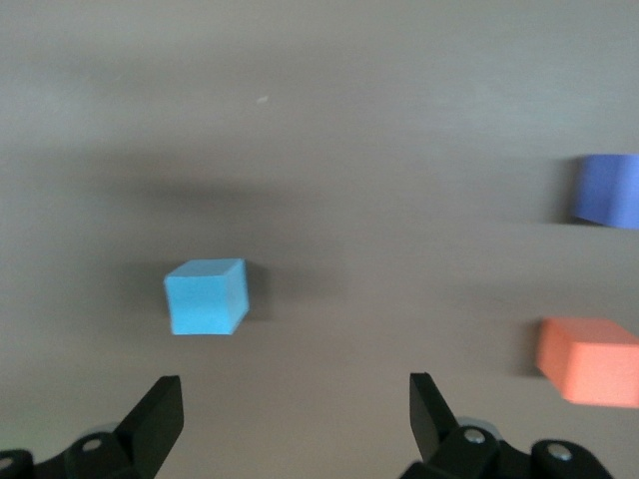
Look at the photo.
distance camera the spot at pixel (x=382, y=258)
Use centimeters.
39.8 centimeters
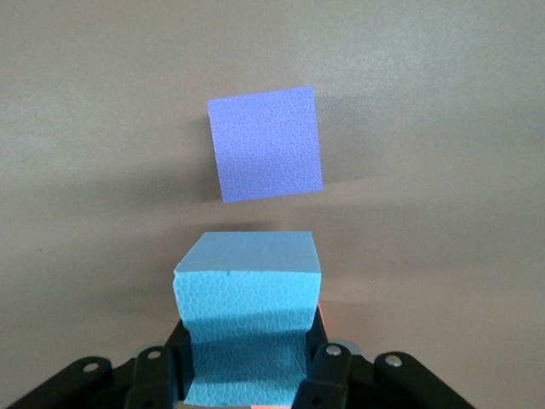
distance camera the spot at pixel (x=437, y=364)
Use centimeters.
27.9 centimeters
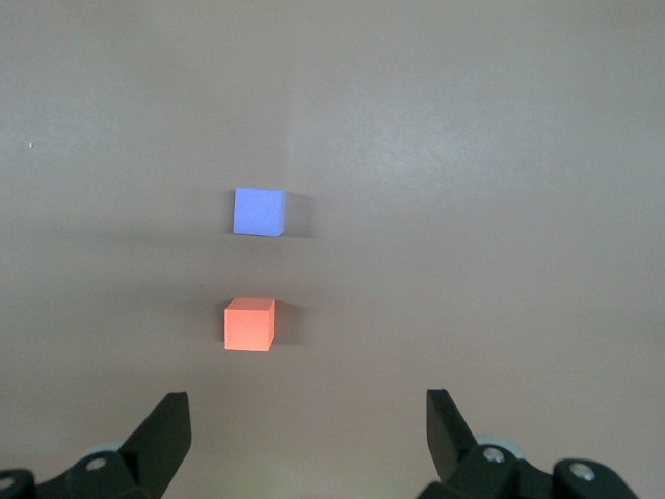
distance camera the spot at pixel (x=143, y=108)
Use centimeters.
56.5 centimeters
